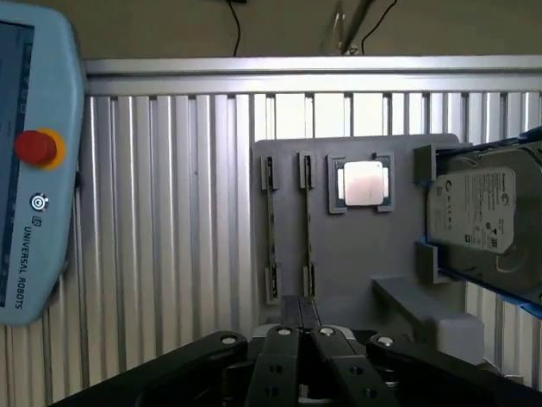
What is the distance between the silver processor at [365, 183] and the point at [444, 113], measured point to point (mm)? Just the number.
116
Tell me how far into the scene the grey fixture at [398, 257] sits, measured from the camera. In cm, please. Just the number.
34.3
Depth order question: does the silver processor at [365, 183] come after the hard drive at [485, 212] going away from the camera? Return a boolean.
True
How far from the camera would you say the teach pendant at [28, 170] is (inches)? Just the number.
11.9
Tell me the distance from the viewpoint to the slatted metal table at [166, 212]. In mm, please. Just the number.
350
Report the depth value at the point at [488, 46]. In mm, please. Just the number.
1230
